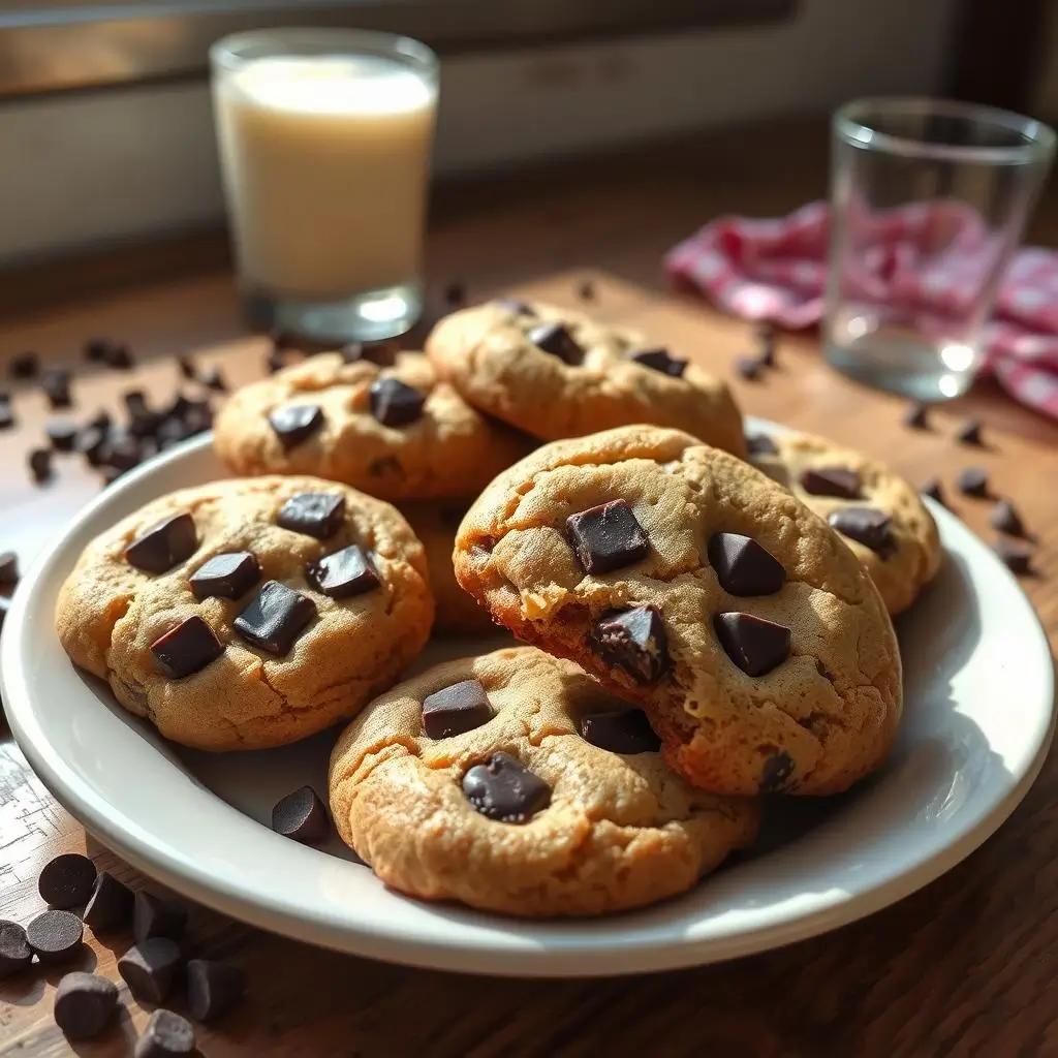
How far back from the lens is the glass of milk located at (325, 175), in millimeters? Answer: 544 millimeters
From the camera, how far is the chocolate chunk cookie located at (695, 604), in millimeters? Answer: 349 millimeters
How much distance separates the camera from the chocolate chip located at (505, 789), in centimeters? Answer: 34 centimeters
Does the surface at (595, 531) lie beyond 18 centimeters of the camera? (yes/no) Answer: Yes
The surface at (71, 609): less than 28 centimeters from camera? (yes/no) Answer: No
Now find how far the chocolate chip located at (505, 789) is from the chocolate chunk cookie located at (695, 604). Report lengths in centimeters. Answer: 5 centimeters
